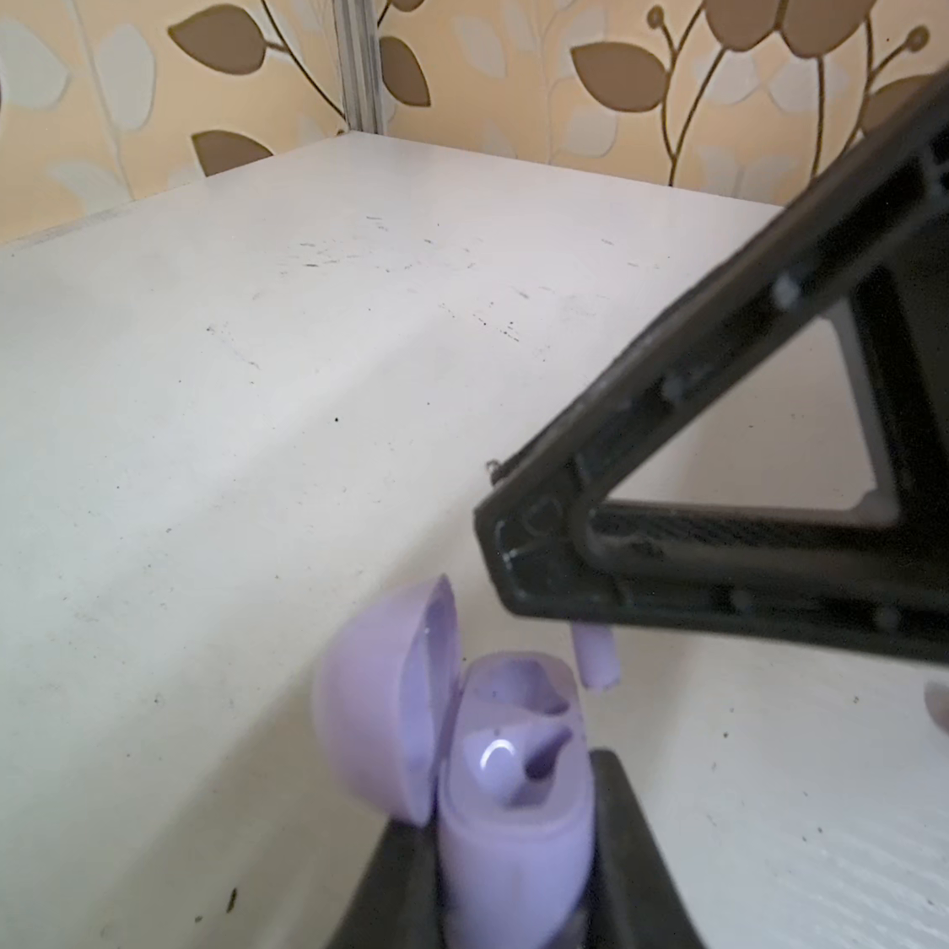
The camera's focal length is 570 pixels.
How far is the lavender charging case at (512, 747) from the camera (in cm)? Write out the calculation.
Real span ≈ 2.9 cm
Edge pixels: (401, 820), (579, 705)
Apparent span = √((579 - 401)² + (820 - 705)²) = 212 px
Depth = focal length × real span / apparent span = 570 × 2.9 / 212 = 7.8 cm
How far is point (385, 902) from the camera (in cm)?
6.5
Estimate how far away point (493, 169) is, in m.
0.584
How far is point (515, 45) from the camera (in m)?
0.629
